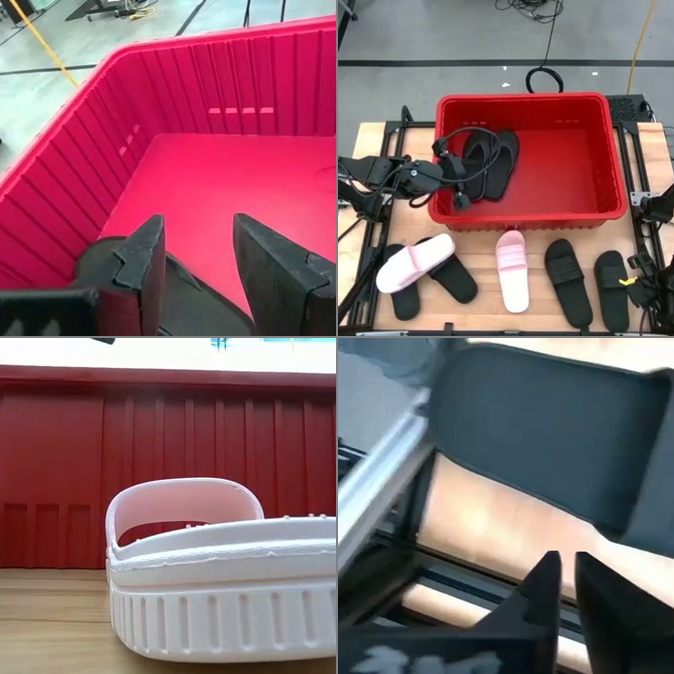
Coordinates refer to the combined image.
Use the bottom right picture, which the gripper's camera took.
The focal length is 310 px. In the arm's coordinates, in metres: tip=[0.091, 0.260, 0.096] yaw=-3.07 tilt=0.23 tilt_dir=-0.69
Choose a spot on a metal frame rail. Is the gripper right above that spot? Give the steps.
Metal frame rail: pixel (356, 509)
Where the gripper would land: (576, 515)
Gap right in the picture ~ -0.113 m
Gap up in the picture ~ 0.009 m
Picture right, in the arm's axes = (cos(yaw), sin(yaw)) = (cos(-3.07), sin(-3.07)) = (-0.997, -0.072)
Picture up, in the arm's axes = (-sin(yaw), cos(yaw)) = (0.072, -0.997)
Move = gap right * picture right + gap up * picture up = -0.113 * (-0.997, -0.072) + 0.009 * (0.072, -0.997) = (0.113, -0.001) m
Target = tip + move = (0.091, 0.260) + (0.113, -0.001) = (0.204, 0.259) m
Length of the move = sqrt(0.113**2 + (-0.001)**2) = 0.113 m
Lined up (within 0.02 m)? 0.113 >= 0.02, so no
